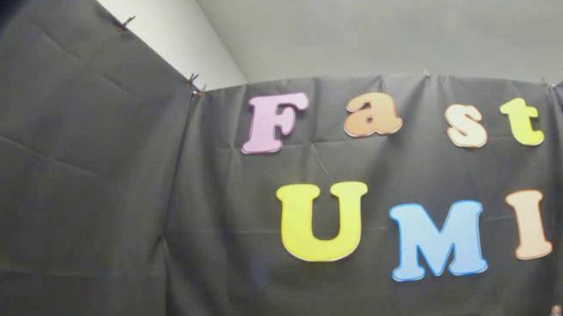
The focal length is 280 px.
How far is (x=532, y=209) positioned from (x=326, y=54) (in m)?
2.572

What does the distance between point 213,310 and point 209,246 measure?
31.1cm

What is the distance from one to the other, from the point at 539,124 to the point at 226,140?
1.580 meters

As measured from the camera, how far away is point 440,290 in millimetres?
778

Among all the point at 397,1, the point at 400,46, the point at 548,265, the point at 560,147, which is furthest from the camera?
the point at 400,46

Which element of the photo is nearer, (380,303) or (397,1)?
(380,303)

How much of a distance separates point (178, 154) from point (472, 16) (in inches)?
107.07

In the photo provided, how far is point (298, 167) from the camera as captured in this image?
118.0cm

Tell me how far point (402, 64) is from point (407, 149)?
79.91 inches

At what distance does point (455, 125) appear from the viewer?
1057mm

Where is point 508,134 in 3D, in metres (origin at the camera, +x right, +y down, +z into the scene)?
(1.015, -0.168, 0.960)

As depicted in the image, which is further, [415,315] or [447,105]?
[447,105]

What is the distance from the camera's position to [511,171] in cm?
88.4

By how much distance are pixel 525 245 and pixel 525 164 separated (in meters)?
0.423

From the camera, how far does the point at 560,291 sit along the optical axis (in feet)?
1.746

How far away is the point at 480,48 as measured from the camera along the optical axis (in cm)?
208.3

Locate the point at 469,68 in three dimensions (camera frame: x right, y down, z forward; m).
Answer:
(1.876, -1.191, 2.322)

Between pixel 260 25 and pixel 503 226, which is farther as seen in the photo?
pixel 260 25

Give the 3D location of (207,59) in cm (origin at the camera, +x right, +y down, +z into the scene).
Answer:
(-77.3, -109.0, 250.9)

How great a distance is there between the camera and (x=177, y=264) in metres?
1.095

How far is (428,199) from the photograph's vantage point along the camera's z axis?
37.45 inches

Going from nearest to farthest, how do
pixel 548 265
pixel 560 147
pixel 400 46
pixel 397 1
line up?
pixel 548 265
pixel 560 147
pixel 397 1
pixel 400 46

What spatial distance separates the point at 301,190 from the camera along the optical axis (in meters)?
1.115
